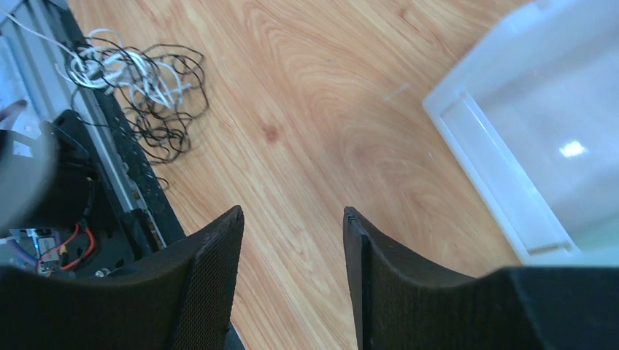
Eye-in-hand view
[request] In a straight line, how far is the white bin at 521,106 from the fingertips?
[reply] About 170 mm.
